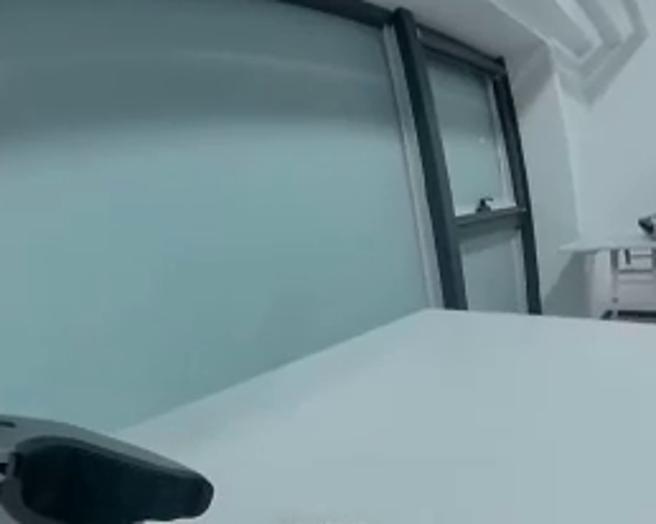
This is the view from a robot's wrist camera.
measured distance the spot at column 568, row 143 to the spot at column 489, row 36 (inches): 25.2
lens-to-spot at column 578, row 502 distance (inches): 7.8
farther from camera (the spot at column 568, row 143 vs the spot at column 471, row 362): spot at column 568, row 143
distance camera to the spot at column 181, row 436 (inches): 16.3
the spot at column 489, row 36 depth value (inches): 64.9
